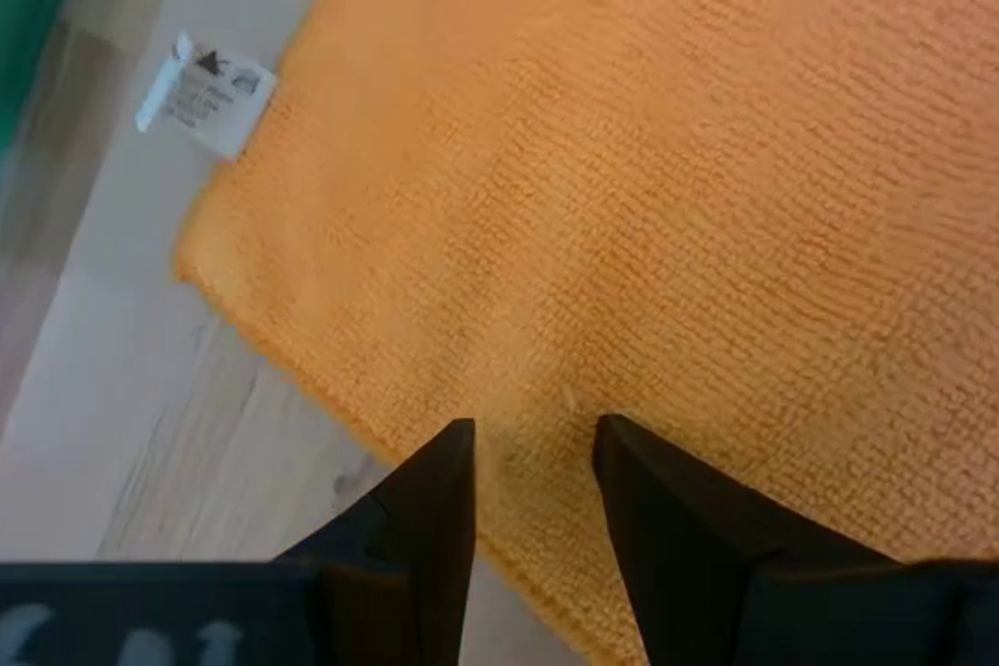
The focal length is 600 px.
Shift the hand to face the white care label: how much over and up or down? Use a full sentence.
Aligning the claw with the white care label in the gripper's frame takes 7.1 centimetres left and 6.4 centimetres up.
With depth held fixed, what translation aligns the gripper with the cloth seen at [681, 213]? Use a full sentence.
Before approaching the cloth, the arm must first move 2.5 centimetres right and 4.0 centimetres up.
How far past the fingertips, in the pointing direction, is the white care label? Use a full sentence.
Counting only the direction the gripper points, the white care label is ahead of the jaw tips by 5.0 centimetres.
